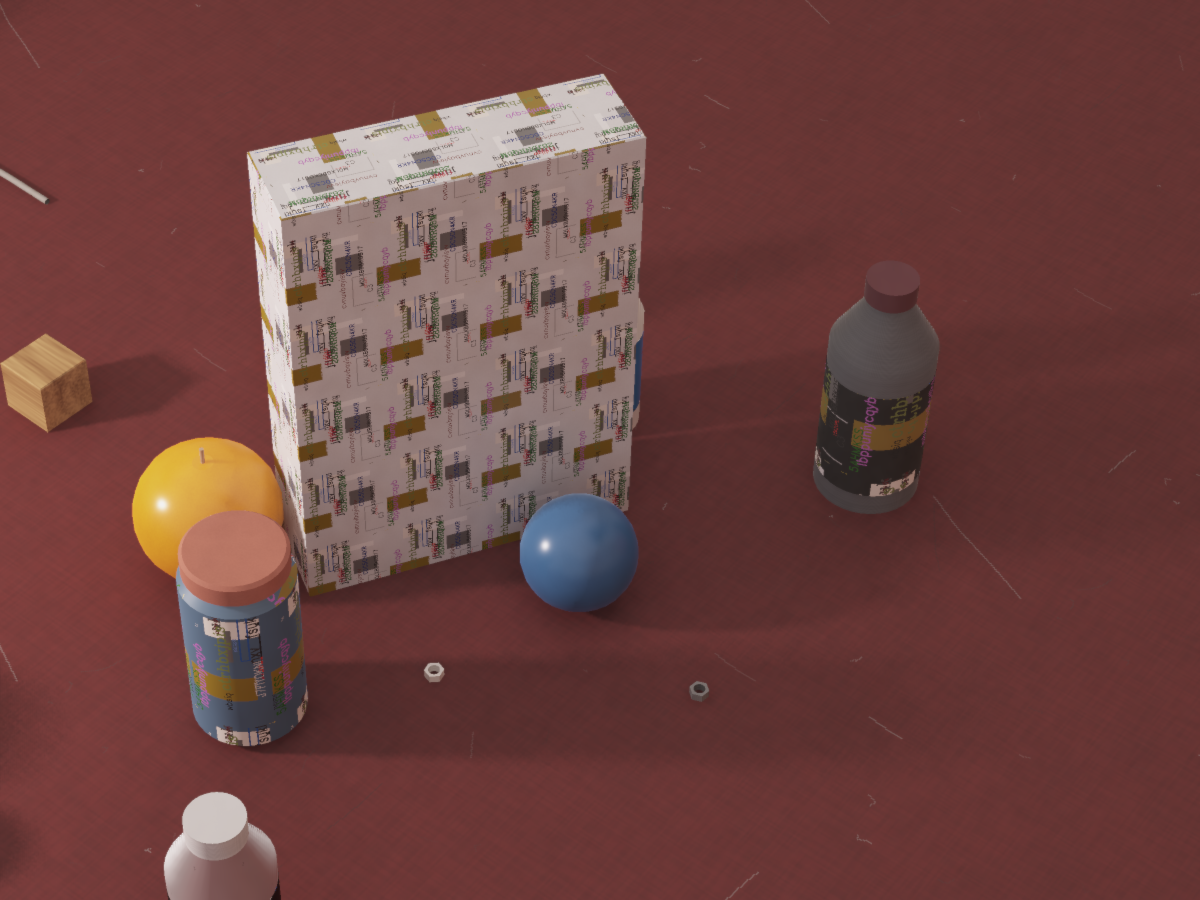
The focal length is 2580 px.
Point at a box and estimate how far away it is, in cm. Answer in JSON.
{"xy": [449, 324], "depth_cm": 136.0}
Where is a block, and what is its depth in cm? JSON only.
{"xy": [46, 382], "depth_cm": 153.1}
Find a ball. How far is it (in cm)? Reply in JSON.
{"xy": [579, 552], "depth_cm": 141.4}
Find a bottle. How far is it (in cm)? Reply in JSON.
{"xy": [876, 395], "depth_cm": 145.5}
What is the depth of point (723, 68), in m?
1.83
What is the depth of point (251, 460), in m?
1.44
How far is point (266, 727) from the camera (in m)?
1.37
